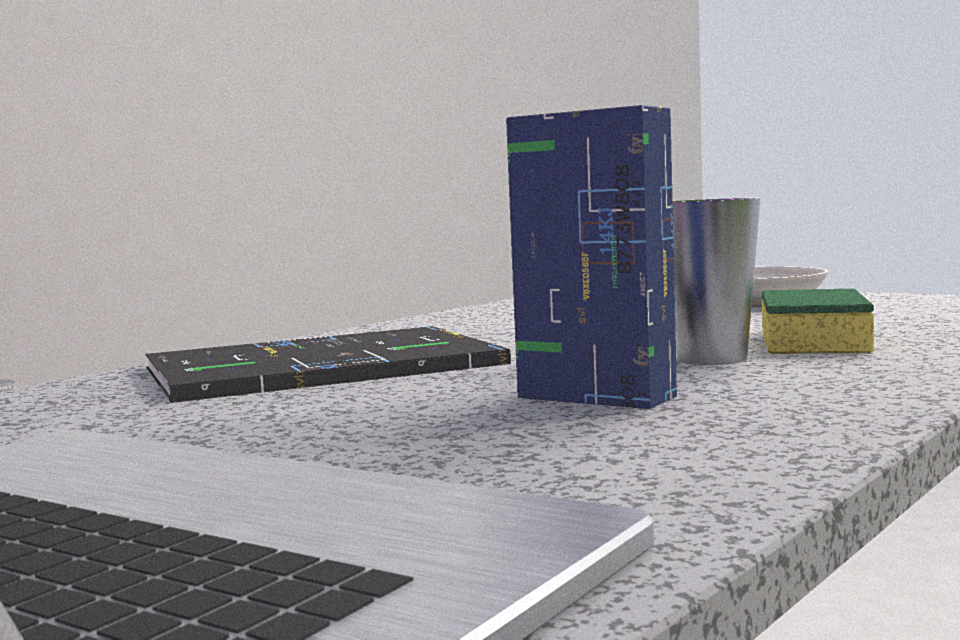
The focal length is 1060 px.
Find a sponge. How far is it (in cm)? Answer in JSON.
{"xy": [817, 321], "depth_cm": 76.2}
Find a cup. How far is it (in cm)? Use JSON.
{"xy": [714, 278], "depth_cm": 72.5}
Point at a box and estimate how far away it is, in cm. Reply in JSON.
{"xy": [593, 256], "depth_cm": 61.1}
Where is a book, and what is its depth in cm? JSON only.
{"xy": [317, 362], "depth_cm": 75.6}
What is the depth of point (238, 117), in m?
4.01
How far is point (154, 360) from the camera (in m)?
0.80
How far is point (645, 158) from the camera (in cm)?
58.7
